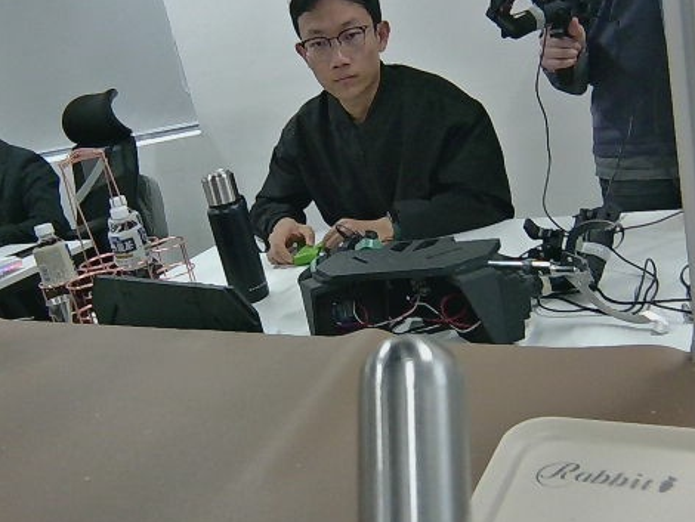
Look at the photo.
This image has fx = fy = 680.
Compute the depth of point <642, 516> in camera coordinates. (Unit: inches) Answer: 16.4 inches.
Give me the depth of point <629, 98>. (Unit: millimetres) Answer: Around 1446 millimetres.
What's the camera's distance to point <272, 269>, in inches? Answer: I'd estimate 57.0 inches.
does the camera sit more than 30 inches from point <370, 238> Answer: yes
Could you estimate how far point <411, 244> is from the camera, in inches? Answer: I'd say 38.5 inches.
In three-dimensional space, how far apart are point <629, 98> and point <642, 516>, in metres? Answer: Somewhere around 1.222 metres.
